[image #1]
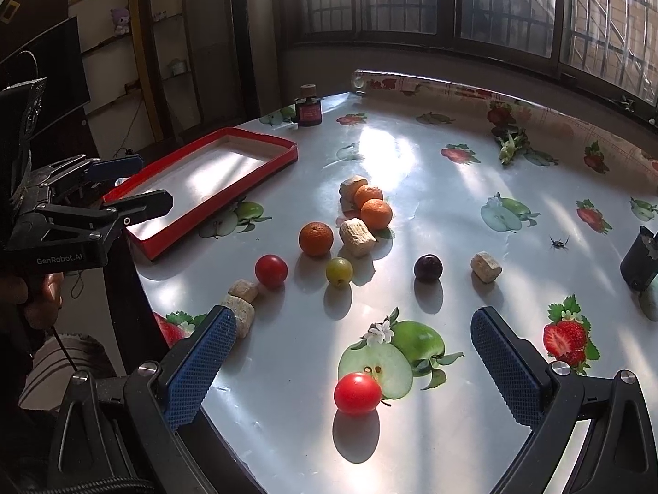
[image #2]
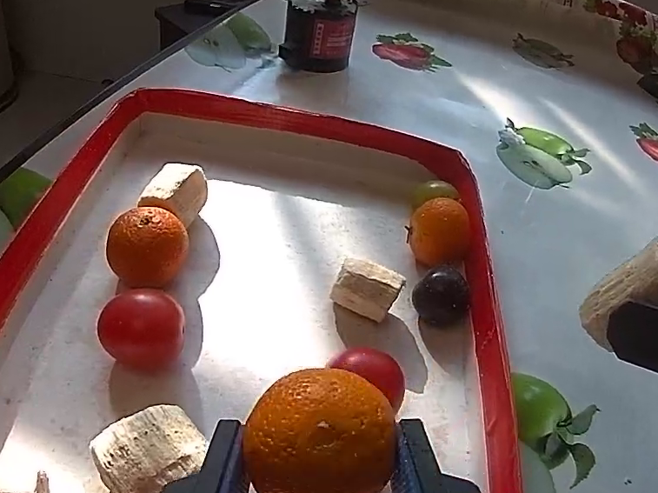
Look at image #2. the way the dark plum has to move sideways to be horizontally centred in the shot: left.
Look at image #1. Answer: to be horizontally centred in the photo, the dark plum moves left.
